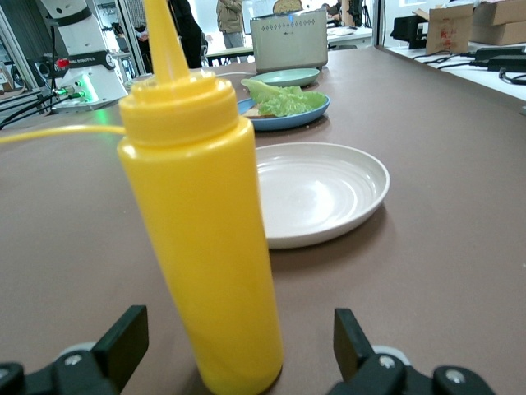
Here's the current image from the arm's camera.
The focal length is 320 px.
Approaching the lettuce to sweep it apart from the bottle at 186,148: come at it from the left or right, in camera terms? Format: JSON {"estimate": "left"}
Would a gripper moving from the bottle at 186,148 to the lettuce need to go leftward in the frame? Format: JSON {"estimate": "no"}
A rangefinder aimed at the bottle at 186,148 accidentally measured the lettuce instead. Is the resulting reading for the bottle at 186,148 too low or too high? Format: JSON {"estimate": "too high"}
